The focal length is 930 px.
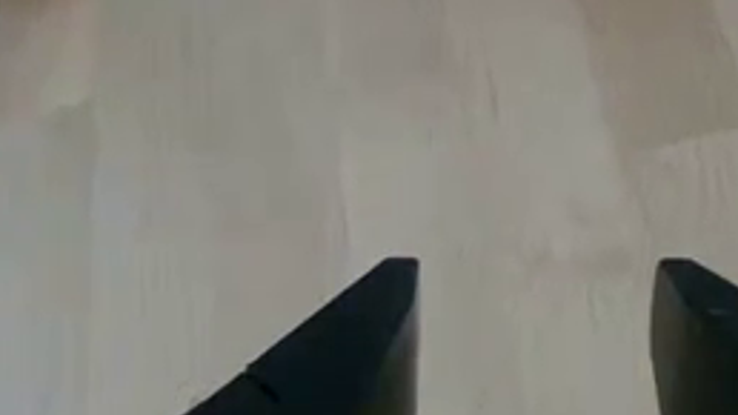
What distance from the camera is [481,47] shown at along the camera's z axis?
33.1cm

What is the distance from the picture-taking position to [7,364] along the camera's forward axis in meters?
0.328

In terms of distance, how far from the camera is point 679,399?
95mm

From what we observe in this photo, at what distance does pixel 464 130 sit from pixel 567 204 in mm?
46

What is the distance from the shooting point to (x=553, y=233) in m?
0.295

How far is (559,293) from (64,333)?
0.549 ft

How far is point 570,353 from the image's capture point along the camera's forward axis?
278 millimetres

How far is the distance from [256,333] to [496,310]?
7.9 centimetres

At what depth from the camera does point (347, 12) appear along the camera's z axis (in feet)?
1.158

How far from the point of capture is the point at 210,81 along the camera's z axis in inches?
14.03

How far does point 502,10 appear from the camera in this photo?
0.336m

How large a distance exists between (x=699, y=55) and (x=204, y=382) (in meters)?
0.197

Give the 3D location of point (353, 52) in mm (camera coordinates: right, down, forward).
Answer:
(-5, -58, 345)

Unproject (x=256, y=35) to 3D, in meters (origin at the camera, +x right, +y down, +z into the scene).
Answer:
(-0.043, -0.067, 0.360)

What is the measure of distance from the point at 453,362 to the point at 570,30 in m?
0.126

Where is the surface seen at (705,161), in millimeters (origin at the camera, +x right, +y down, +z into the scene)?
(109, -15, 291)

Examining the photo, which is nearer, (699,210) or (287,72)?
(699,210)

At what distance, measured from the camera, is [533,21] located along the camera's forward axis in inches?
13.01

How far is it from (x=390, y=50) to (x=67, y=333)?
14.9cm

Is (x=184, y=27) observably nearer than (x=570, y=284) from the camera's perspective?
No

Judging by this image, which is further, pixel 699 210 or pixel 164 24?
pixel 164 24
